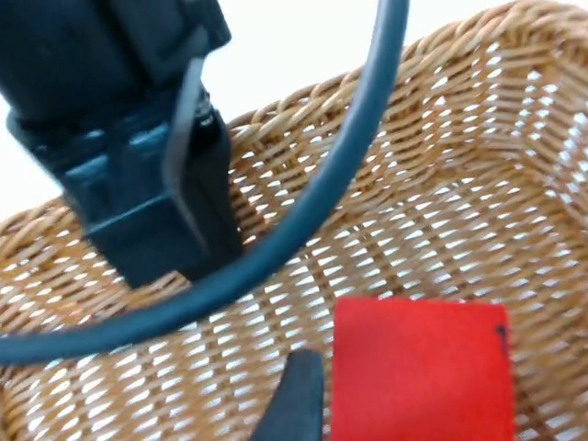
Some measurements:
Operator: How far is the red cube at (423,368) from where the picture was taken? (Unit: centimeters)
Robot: Its depth is about 16.7 centimeters.
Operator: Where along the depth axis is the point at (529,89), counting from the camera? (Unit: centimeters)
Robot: 22.8 centimeters.
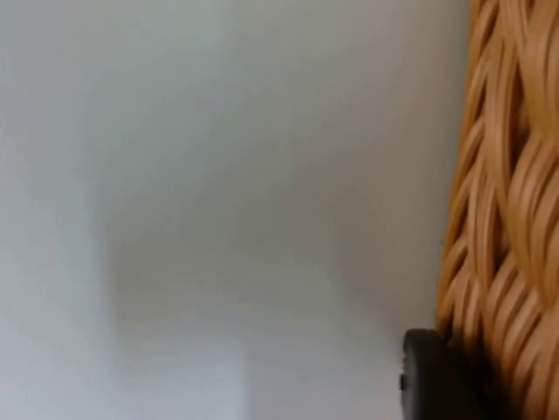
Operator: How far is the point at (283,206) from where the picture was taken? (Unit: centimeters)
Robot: Its depth is about 11.1 centimeters.
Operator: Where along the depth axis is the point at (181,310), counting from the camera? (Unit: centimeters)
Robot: 11.1 centimeters.
